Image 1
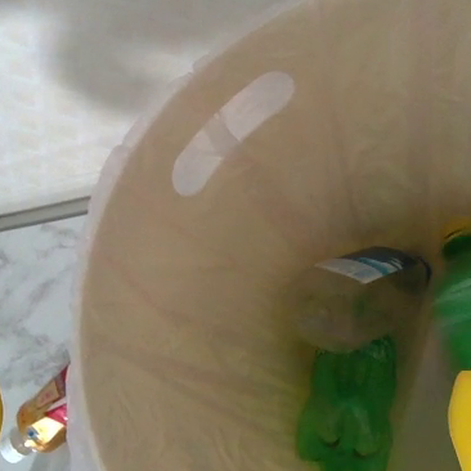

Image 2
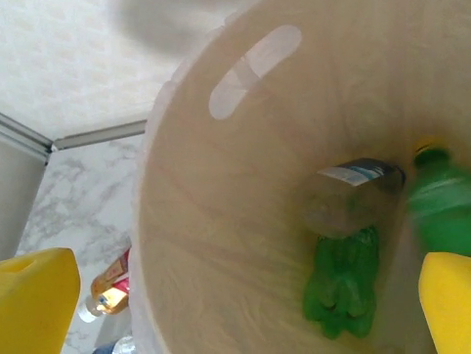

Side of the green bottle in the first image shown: right.
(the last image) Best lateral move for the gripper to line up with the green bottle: right.
